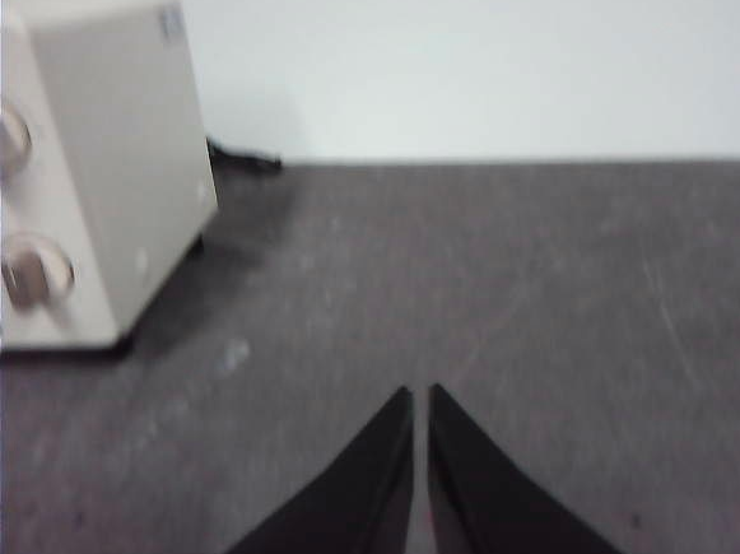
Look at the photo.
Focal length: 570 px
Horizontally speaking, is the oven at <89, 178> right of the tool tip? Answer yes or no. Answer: No.
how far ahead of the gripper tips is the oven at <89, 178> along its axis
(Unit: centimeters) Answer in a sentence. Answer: Counting only the direction the gripper points, the oven at <89, 178> is ahead of the jaw tips by 18.7 centimeters.
